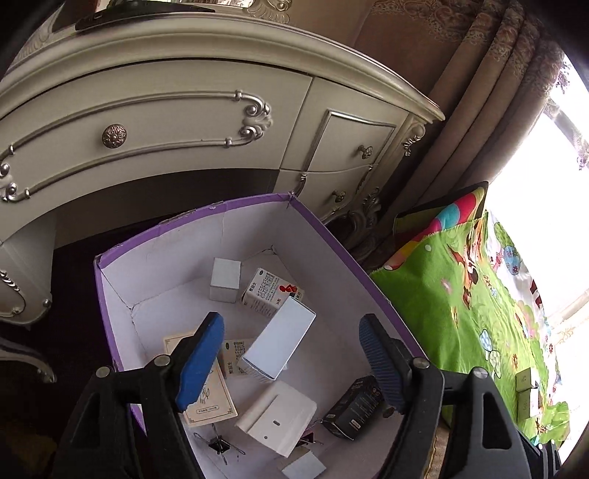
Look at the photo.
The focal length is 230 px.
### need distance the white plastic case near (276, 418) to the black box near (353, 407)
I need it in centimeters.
They're about 9.3 cm apart.

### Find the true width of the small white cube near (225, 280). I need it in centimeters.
3.4 cm

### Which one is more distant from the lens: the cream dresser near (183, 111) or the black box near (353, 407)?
That would be the black box.

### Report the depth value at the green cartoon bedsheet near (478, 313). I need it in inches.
About 11.1 in from the camera.

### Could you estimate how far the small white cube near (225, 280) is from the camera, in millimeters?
257 mm from the camera.

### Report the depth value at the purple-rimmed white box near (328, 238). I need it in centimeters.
Looks like 25.7 cm.

